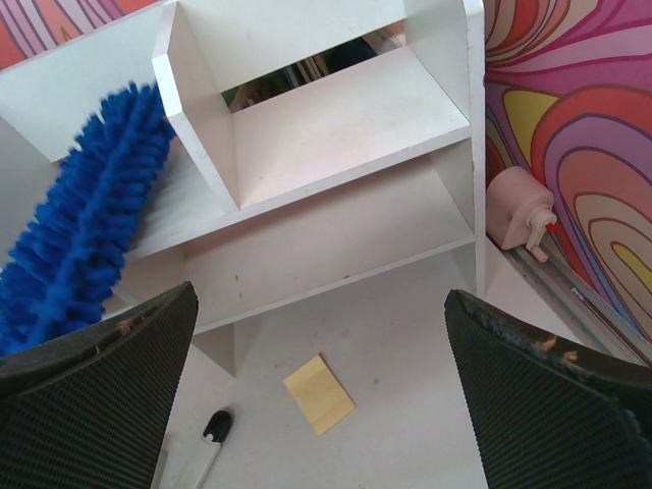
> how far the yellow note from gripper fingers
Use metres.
0.340m.
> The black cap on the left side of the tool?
Yes.
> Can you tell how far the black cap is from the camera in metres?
0.456m.
